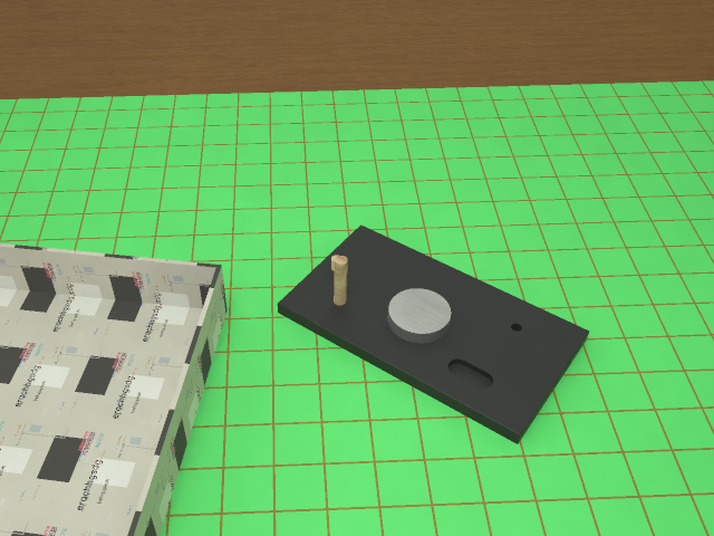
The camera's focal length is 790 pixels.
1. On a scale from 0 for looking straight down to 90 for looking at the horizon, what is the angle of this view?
46 degrees
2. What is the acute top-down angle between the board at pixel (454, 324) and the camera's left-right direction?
34 degrees
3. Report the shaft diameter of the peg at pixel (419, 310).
36 mm
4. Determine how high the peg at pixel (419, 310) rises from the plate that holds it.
8 mm
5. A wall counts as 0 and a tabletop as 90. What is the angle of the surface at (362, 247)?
90 degrees
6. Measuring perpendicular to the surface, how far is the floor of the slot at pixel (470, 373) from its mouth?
4 mm
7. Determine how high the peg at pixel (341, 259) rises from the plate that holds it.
33 mm
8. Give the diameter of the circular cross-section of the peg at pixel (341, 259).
7 mm
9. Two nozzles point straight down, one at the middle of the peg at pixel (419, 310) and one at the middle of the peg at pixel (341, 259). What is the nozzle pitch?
48 mm
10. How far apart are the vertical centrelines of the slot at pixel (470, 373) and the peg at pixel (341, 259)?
89 mm
